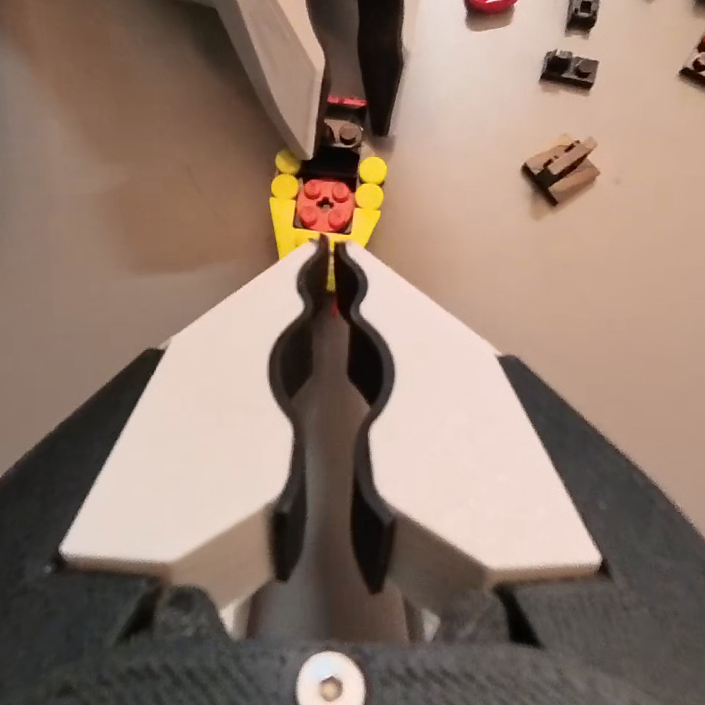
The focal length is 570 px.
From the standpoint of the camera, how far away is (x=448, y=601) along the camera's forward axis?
74 mm

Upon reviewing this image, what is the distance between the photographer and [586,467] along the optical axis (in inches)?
3.07

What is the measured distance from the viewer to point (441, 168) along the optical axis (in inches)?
6.73

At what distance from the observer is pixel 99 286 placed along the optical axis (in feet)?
0.55

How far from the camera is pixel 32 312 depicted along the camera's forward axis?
167 millimetres

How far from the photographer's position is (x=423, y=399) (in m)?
0.09
